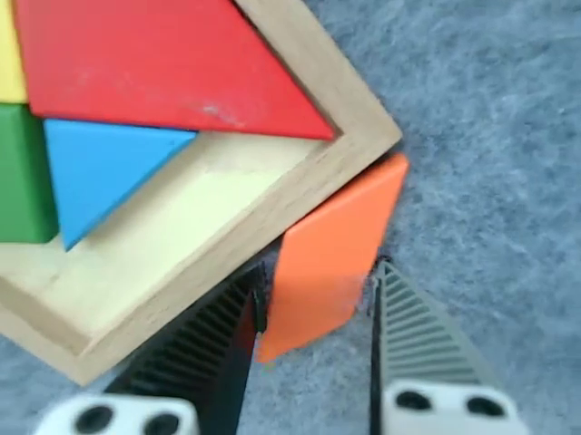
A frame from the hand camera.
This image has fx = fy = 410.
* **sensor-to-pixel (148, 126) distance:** 9.5 cm
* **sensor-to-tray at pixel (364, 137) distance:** 9.4 cm
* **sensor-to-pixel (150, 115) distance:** 9.2 cm
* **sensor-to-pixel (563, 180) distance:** 10.7 cm
